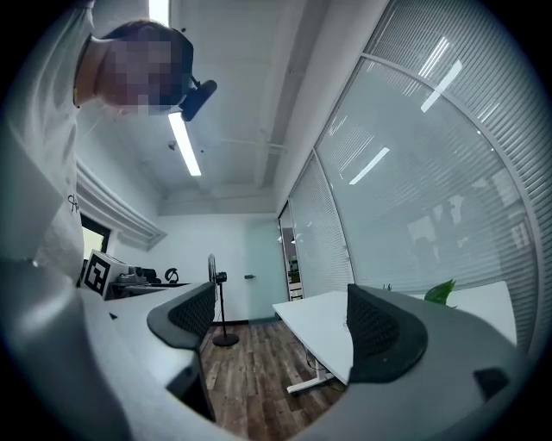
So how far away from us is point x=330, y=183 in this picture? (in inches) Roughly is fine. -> Estimated at 47 inches.
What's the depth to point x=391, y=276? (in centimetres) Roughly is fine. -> Its depth is about 60 centimetres.
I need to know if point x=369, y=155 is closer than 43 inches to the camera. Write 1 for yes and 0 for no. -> 1
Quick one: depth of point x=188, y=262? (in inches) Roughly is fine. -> Depth: 95 inches.
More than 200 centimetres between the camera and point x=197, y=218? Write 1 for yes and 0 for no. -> 1
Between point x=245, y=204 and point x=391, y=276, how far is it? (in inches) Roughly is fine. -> Somewhere around 123 inches.
